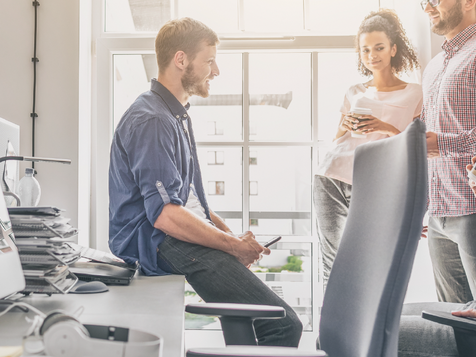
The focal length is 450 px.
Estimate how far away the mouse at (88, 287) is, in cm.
101.8
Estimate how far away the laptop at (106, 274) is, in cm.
115.7
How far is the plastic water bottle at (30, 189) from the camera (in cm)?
146.0
